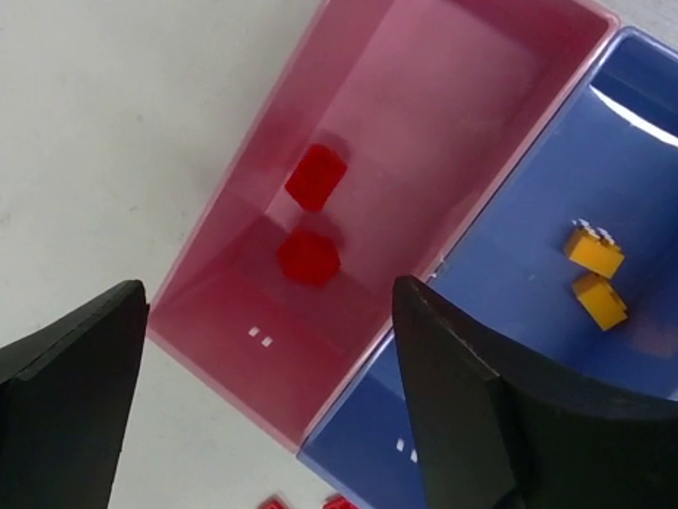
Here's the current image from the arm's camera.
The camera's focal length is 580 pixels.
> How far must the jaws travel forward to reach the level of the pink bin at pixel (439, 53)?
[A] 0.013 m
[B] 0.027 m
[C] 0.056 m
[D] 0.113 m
D
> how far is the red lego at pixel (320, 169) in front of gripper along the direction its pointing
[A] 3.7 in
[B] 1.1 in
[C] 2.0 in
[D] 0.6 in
A
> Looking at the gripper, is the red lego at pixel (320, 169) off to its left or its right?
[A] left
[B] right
B
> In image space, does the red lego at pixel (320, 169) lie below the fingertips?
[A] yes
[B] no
B
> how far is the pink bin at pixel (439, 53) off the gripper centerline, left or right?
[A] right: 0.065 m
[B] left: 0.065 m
A
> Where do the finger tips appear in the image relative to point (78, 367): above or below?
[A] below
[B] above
B
